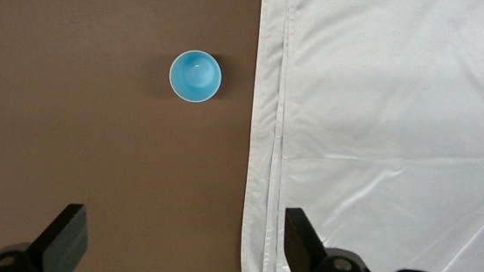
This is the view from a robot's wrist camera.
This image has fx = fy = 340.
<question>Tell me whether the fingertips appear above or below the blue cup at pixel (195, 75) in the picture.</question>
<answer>below</answer>
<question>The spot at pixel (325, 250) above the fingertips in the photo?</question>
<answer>no</answer>
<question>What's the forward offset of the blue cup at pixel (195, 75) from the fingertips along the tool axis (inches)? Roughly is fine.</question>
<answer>16</answer>
